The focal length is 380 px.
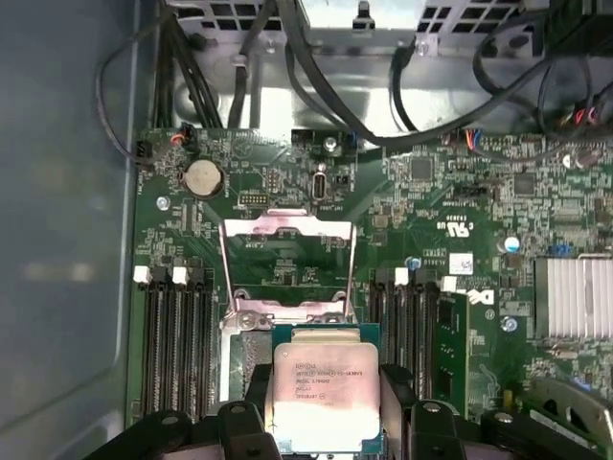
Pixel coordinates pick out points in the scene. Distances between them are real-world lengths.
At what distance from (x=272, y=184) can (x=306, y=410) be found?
119 mm

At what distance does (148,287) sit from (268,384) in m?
0.101

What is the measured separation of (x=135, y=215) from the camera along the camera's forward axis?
0.710 feet

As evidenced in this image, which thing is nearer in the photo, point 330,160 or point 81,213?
point 81,213

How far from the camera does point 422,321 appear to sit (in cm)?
20.5

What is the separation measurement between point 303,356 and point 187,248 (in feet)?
0.317

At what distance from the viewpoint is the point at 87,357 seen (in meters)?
0.177

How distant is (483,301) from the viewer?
0.209 metres

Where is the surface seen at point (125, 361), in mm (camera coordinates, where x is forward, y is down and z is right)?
(210, 71, -99)

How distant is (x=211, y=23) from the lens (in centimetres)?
22.2

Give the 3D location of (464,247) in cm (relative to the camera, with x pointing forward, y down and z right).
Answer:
(21.1, 0.8, 8.9)

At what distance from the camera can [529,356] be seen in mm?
206

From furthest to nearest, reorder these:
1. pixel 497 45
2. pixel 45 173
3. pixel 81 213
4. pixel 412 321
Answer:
1. pixel 497 45
2. pixel 412 321
3. pixel 81 213
4. pixel 45 173

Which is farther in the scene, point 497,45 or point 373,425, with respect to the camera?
point 497,45

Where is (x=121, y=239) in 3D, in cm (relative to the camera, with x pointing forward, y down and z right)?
(20.6, 0.3, -10.0)

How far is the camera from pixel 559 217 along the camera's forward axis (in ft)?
0.693

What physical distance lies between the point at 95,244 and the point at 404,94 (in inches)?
7.57

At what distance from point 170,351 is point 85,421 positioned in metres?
0.049

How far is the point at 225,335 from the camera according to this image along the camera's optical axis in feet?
0.686

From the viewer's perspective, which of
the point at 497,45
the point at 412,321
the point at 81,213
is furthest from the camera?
the point at 497,45

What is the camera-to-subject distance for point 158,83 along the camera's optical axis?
0.236 meters

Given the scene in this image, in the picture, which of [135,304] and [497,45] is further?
[497,45]

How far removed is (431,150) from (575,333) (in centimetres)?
12.4
